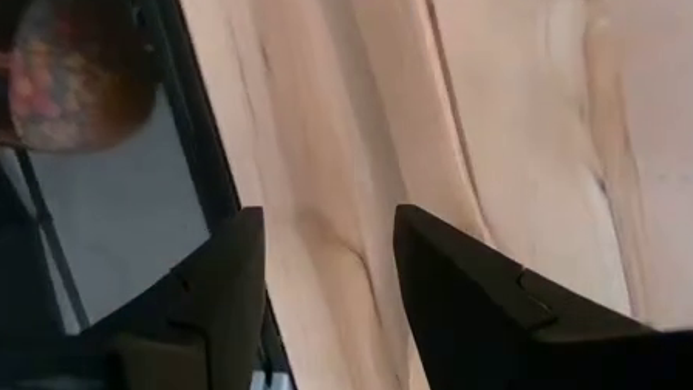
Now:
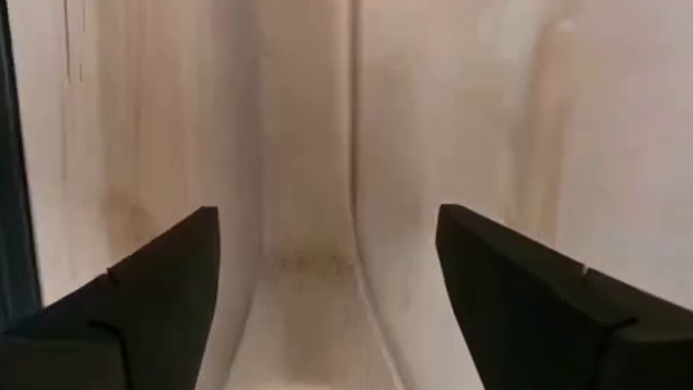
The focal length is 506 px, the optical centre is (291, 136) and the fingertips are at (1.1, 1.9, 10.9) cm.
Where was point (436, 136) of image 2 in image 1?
[523, 124]
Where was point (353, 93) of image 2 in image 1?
[453, 107]
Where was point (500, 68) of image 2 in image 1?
[559, 63]
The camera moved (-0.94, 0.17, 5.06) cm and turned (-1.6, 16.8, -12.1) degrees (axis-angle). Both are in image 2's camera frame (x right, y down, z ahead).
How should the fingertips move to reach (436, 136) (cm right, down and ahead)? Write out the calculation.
Same point in image 1: (523, 124)
Lens distortion: small
With the camera's turn undone = (523, 124) rotated by (1.6, -16.8, 12.1) degrees = (361, 141)
Shift in x = 361 − 436 = -75 px
Pixels from centre = 361 − 291 = 70 px
Depth = (focal length × move right − pixels from centre × move ahead) ÷ shift = (506 × (-0.94) − 70 × 5.06) ÷ (-75) = (-475.64 − 354.2) ÷ (-75) = -829.84 ÷ (-75) = 11.1 cm
Right of the camera = (x − centre x) × depth ÷ focal length = (436 − 291) × 11.1 ÷ 506 = 3.2 cm
Down from the camera = (y − centre y) × depth ÷ focal length = (136 − 136) × 11.1 ÷ 506 = 0.0 cm
Offset = (right, down, depth) − fingertips = (3.2, 0.0, 11.1) − (1.1, 1.9, 10.9) = (2.1, -1.9, 0.2) cm
Would the fingertips close on that exact spot? maybe
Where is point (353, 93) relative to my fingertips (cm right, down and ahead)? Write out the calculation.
Same point in image 1: (453, 107)
Lens distortion: small
With the camera's turn undone = (453, 107) rotated by (1.6, -16.8, 12.1) degrees = (304, 112)
Shift in x = 304 − 353 = -49 px
Pixels from centre = 304 − 291 = 13 px
Depth = (focal length × move right − pixels from centre × move ahead) ÷ shift = (506 × (-0.94) − 13 × 5.06) ÷ (-49) = (-475.64 − 65.78) ÷ (-49) = -541.42 ÷ (-49) = 11.0 cm
Right of the camera = (x − centre x) × depth ÷ focal length = (353 − 291) × 11.0 ÷ 506 = 1.3 cm
Down from the camera = (y − centre y) × depth ÷ focal length = (93 − 136) × 11.0 ÷ 506 = -0.9 cm
Offset = (right, down, depth) − fingertips = (1.3, -0.9, 11.0) − (1.1, 1.9, 10.9) = (0.2, -2.8, 0.1) cm
Would the fingertips close on that exact spot? no
